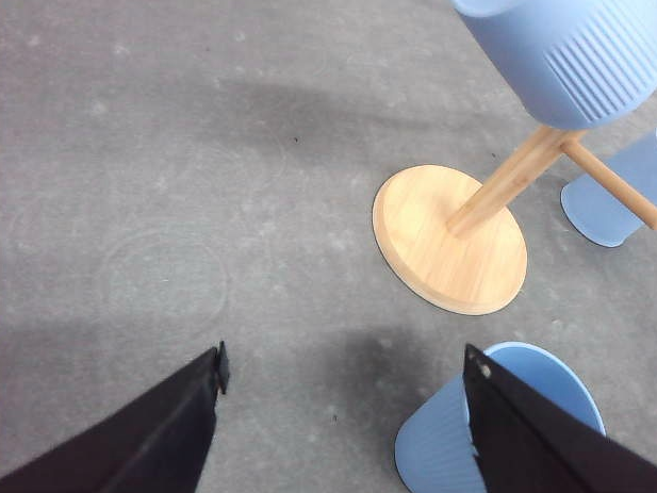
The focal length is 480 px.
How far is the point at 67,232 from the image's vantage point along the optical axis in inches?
13.01

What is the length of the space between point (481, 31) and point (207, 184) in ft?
0.791

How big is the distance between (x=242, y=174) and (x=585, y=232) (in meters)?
0.360

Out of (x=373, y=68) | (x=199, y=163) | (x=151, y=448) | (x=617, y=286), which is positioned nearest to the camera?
(x=151, y=448)

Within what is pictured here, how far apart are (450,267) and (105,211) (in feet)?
0.888

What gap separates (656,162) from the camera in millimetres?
428

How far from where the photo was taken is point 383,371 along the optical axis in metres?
0.352

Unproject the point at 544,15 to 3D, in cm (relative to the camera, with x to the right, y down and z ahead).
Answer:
(8.9, -9.5, 19.7)

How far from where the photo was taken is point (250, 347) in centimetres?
33.0

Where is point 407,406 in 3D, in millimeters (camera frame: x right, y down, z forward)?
(56, 114, 345)

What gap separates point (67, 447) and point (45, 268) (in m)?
0.270

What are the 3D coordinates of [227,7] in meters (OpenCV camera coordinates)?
(-0.104, -0.247, 0.506)

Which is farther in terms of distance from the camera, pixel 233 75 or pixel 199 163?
pixel 233 75

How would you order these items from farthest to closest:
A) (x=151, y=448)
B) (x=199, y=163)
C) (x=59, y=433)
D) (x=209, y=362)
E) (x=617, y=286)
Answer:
1. (x=617, y=286)
2. (x=199, y=163)
3. (x=59, y=433)
4. (x=209, y=362)
5. (x=151, y=448)

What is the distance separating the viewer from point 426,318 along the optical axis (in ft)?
1.274

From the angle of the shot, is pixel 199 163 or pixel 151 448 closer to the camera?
pixel 151 448

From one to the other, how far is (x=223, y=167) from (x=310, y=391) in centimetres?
19.3

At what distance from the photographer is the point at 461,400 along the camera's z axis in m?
0.236

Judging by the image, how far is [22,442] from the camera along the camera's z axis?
0.264m

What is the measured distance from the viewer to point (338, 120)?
0.473 m

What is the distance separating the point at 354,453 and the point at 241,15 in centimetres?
43.4

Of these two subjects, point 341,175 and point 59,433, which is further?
point 341,175

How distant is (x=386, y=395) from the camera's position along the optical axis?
34.3cm
